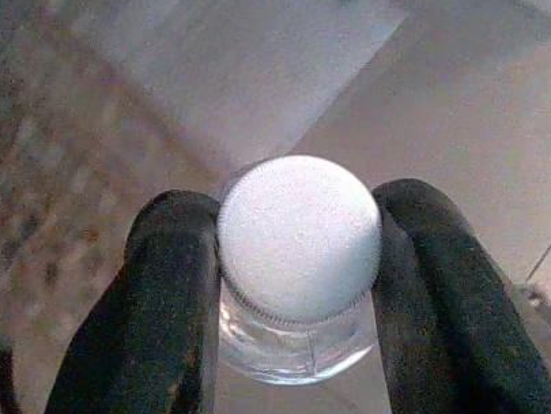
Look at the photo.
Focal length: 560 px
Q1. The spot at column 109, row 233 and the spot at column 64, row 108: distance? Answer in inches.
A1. about 7.1 inches

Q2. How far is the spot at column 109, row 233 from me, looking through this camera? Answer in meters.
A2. about 0.721 meters

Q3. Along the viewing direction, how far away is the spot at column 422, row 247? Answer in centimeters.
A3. about 8.0 centimeters

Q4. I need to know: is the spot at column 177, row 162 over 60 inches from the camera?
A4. no

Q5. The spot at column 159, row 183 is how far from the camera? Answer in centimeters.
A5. about 70.0 centimeters

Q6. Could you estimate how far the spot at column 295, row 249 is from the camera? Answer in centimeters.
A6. about 8.7 centimeters

